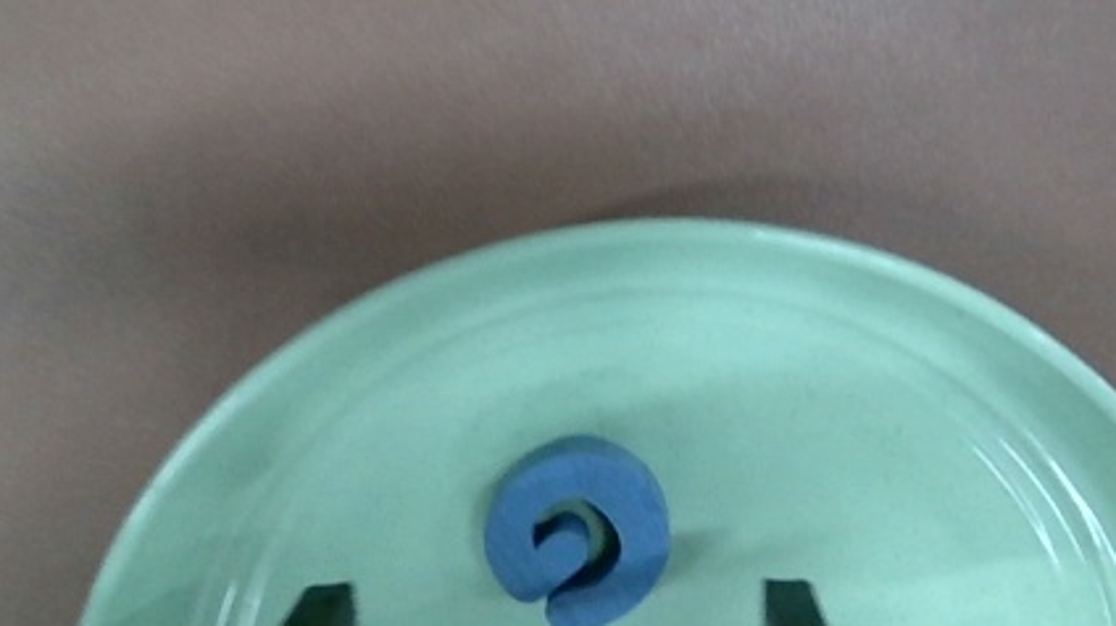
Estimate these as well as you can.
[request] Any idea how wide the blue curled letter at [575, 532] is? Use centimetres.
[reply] Maybe 3.3 cm.
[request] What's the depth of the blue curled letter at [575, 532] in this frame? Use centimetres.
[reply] It's about 17.5 cm away.
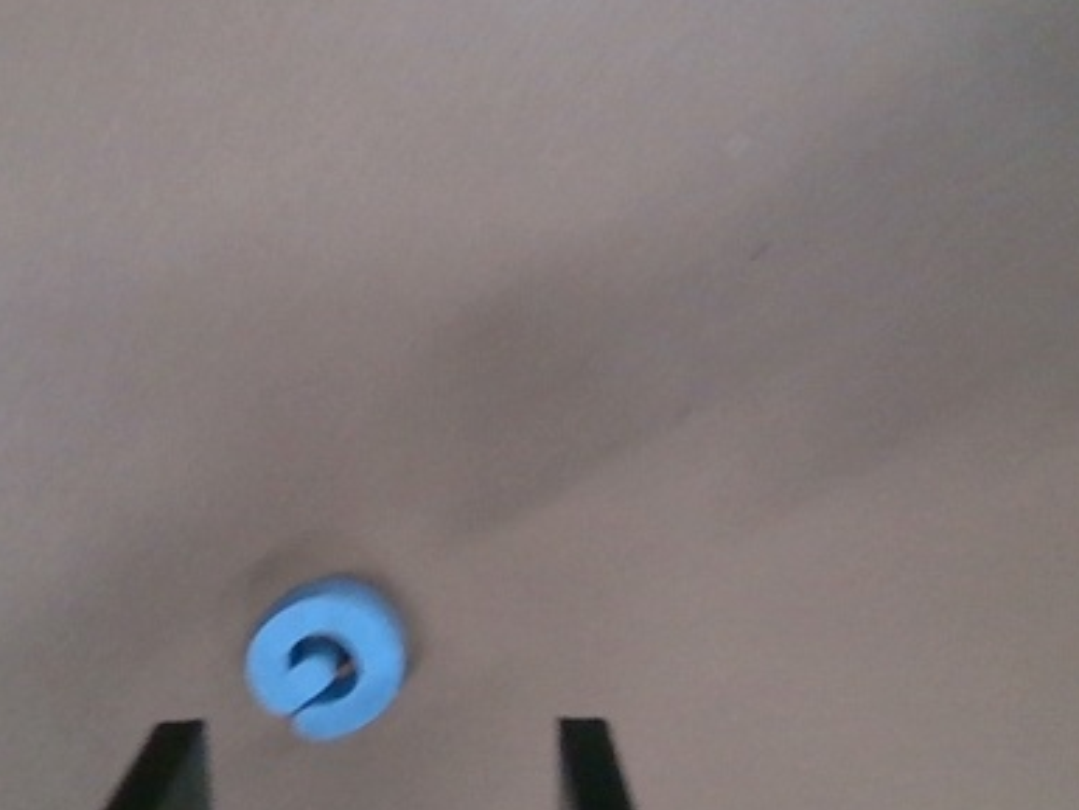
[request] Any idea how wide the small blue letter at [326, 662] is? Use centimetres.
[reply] Maybe 3.3 cm.
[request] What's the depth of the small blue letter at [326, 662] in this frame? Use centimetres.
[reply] It's about 22.5 cm away.
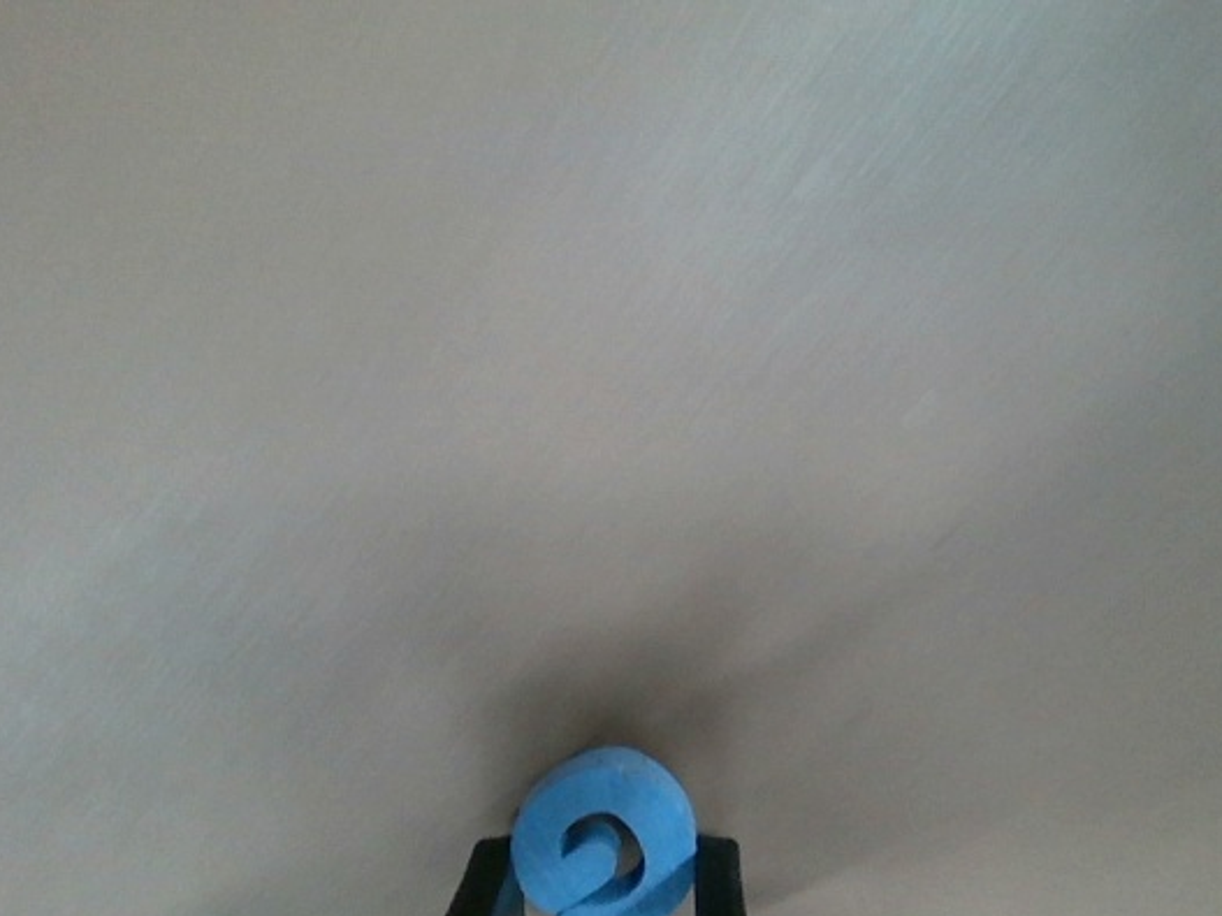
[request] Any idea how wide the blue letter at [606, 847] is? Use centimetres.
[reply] Maybe 3.0 cm.
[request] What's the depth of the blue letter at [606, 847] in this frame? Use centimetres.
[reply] It's about 14.6 cm away.
